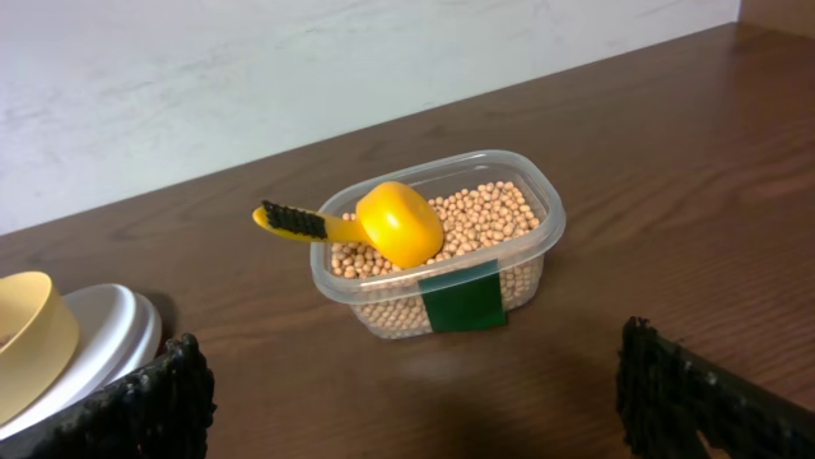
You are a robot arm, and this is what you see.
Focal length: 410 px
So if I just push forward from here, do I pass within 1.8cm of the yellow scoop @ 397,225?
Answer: no
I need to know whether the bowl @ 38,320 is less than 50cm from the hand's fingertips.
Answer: yes
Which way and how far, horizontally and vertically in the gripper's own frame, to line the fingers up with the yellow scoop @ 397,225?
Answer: left 0.5cm / down 3.6cm
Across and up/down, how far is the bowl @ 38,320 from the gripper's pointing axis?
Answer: left 23.4cm / down 9.1cm
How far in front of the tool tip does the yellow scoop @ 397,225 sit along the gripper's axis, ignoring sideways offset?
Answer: 16.6cm
